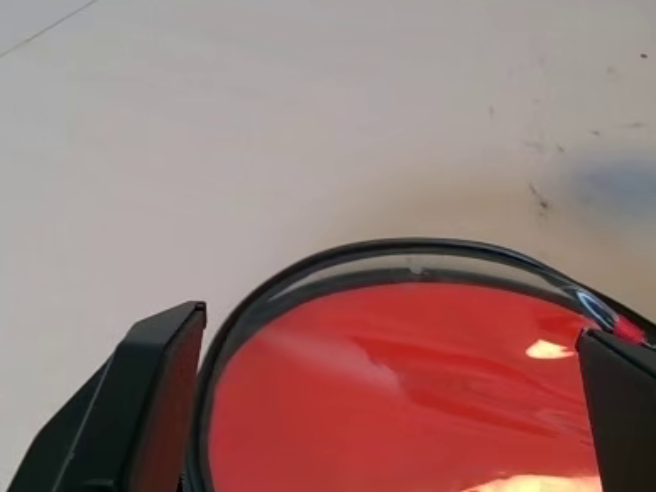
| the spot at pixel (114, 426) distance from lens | 0.08 m |
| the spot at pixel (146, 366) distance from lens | 0.10 m |
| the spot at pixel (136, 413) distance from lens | 0.09 m |
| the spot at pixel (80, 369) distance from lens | 0.27 m |
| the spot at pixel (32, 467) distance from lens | 0.08 m |
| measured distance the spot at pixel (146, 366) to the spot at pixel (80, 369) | 0.19 m |
